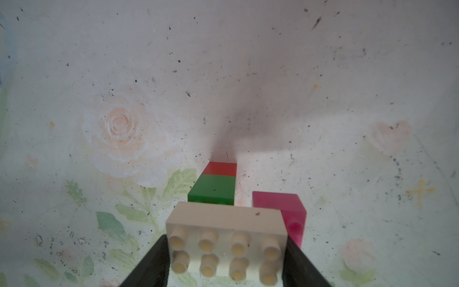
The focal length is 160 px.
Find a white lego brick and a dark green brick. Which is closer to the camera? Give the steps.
White lego brick: at (220, 232), depth ≈ 8.1 cm
Dark green brick: at (212, 189), depth ≈ 11.8 cm
Depths: 8.1 < 11.8
Answer: white lego brick
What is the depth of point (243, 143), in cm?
17.5
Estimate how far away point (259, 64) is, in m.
0.158
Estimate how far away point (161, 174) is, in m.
0.192
